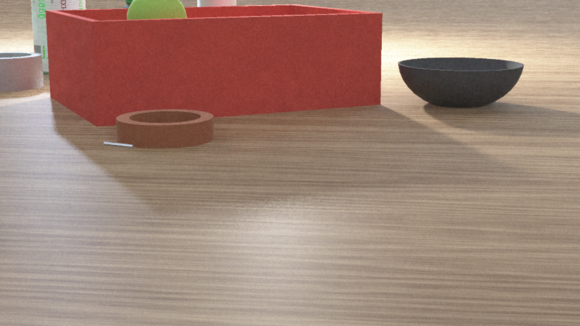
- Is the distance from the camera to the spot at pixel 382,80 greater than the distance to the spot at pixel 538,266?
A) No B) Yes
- B
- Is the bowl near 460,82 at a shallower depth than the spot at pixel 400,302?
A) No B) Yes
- A
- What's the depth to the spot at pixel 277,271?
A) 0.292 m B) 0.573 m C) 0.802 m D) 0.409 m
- B
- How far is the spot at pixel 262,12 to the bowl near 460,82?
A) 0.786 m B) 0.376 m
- B
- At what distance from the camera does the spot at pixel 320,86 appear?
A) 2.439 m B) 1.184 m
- B
